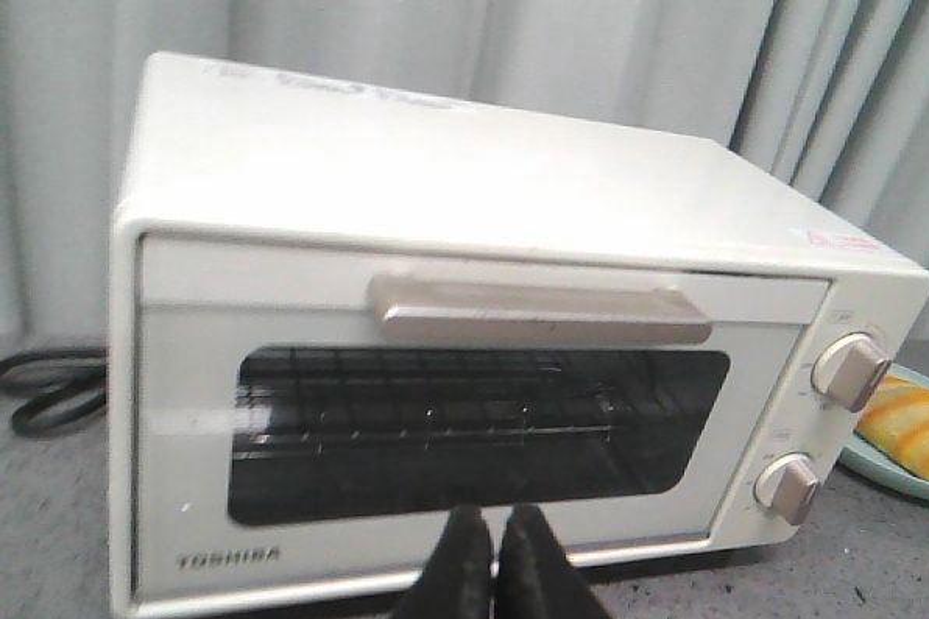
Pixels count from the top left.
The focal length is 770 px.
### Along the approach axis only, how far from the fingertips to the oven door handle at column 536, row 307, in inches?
About 6.6 in along the axis.

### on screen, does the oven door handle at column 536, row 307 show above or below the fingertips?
In the photo, the oven door handle at column 536, row 307 is above the fingertips.

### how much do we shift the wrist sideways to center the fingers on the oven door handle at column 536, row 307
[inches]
Looks like 0.6 in right.

